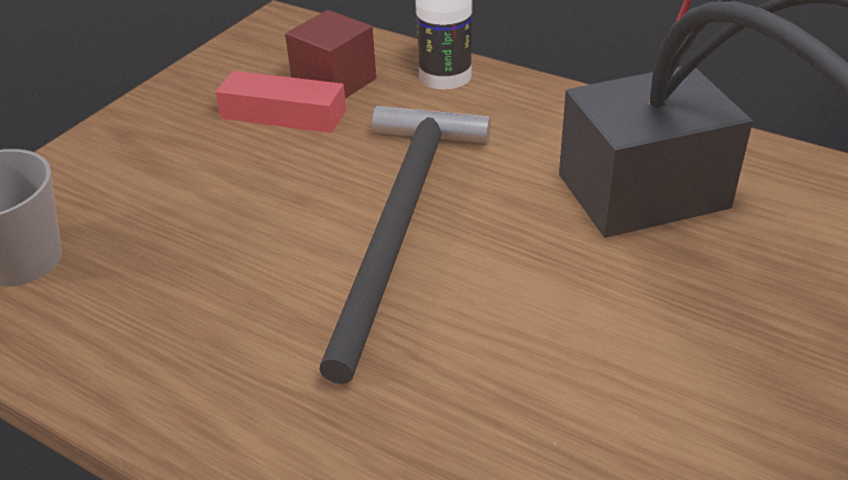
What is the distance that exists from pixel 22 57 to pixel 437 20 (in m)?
1.875

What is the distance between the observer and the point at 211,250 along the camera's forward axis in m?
0.755

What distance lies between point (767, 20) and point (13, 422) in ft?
1.874

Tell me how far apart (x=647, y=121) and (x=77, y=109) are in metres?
1.806

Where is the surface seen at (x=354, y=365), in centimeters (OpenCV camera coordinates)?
(-4.9, 8.8, 63.2)

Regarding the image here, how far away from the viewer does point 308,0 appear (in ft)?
8.539

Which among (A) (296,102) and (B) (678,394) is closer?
(B) (678,394)

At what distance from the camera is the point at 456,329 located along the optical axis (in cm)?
67.7

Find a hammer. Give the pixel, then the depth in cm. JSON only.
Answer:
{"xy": [393, 224], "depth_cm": 73.5}

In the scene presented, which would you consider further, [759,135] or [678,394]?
[759,135]

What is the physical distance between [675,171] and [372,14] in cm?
191.9

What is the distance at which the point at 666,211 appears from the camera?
751mm

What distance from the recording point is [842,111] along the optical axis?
207.9 cm

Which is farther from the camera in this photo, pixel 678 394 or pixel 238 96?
pixel 238 96

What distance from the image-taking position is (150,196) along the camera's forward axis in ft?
2.673

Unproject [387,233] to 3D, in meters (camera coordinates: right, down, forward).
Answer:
(-0.029, -0.005, 0.725)

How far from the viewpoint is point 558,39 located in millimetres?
2380

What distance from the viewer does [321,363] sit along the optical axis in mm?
629
